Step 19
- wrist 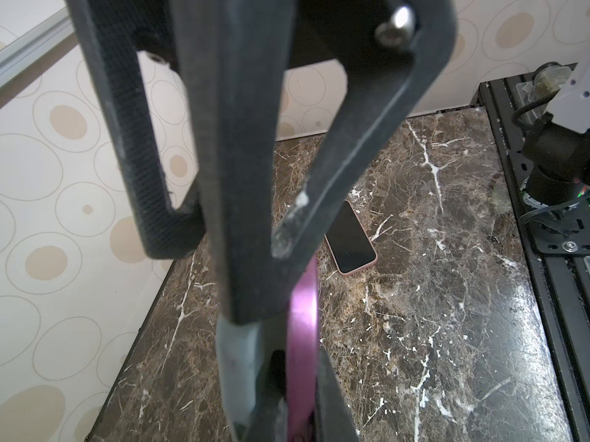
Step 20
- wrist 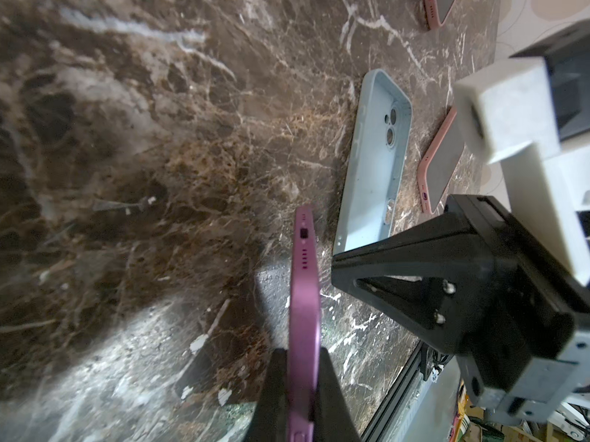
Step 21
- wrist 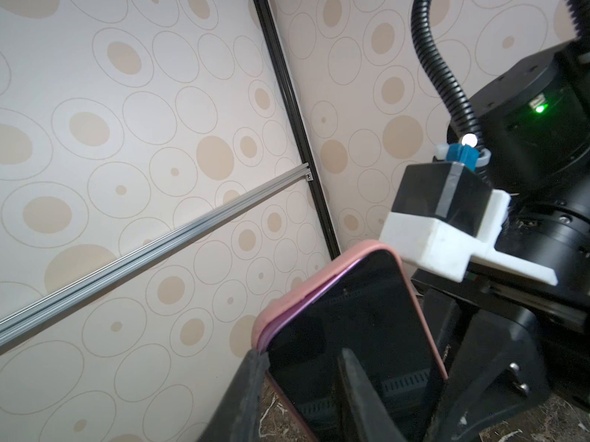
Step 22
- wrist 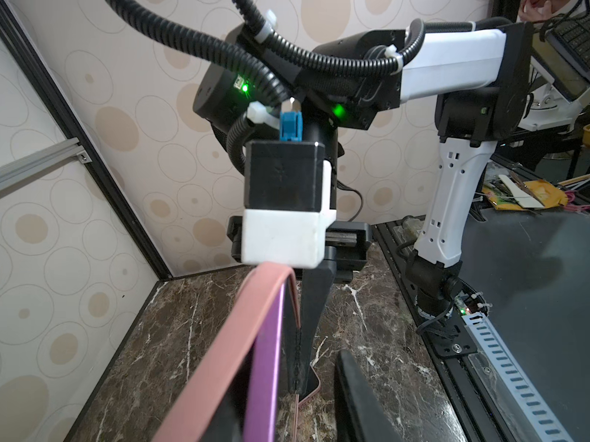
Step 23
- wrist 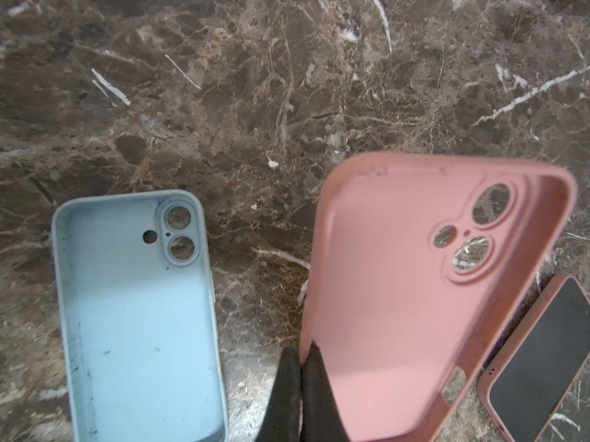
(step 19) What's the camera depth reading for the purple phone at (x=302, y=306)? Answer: Along the camera's viewing axis, the purple phone at (x=302, y=306) is 2.5 in out.
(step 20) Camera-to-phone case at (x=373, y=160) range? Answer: The distance from the camera to the phone case at (x=373, y=160) is 8.3 in.
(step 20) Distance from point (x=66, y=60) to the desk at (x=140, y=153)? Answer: The Euclidean distance from the desk at (x=140, y=153) to point (x=66, y=60) measures 1.2 in.
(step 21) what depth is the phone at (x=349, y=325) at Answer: The z-distance from the camera to the phone at (x=349, y=325) is 4.3 in.
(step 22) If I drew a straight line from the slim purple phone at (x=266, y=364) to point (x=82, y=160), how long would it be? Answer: The vector from the slim purple phone at (x=266, y=364) to point (x=82, y=160) has a length of 32.0 in.
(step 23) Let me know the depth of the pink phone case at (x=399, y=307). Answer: The pink phone case at (x=399, y=307) sits 3.5 in from the camera.
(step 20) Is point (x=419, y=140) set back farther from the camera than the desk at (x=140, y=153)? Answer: yes
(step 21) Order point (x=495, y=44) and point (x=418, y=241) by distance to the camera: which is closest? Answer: Looking at point (x=495, y=44) and point (x=418, y=241), the camera sits closer to point (x=418, y=241).
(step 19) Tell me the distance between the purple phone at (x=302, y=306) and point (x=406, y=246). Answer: Point (x=406, y=246) lies at a distance from the purple phone at (x=302, y=306) of about 16.4 in.
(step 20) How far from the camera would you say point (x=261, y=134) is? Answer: The camera's distance to point (x=261, y=134) comes out to 5.3 in.
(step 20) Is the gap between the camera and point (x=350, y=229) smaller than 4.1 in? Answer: no
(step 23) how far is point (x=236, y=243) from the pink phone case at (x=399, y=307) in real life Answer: Taking depth into account, the pink phone case at (x=399, y=307) and point (x=236, y=243) are 4.3 in apart.
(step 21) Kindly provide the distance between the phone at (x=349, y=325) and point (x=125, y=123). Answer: The estimated distance from point (x=125, y=123) to the phone at (x=349, y=325) is 23.2 in.
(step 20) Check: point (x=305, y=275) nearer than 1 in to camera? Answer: no
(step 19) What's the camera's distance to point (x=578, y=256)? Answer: Looking through the camera, point (x=578, y=256) is about 13.1 in away.
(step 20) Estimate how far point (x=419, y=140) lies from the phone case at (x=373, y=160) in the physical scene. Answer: As the crow flies, the phone case at (x=373, y=160) to point (x=419, y=140) is 4.6 in.
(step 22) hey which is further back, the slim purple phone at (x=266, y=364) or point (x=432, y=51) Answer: Comparing the slim purple phone at (x=266, y=364) with point (x=432, y=51), the object at greater depth is point (x=432, y=51).
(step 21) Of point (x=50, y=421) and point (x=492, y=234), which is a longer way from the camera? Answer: Of point (x=50, y=421) and point (x=492, y=234), the one farther from the camera is point (x=50, y=421).
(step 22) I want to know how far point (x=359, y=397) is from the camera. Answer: Along the camera's viewing axis, point (x=359, y=397) is 2.7 in out.
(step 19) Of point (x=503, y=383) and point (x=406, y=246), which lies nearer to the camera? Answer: Out of point (x=503, y=383) and point (x=406, y=246), closest to the camera is point (x=503, y=383).
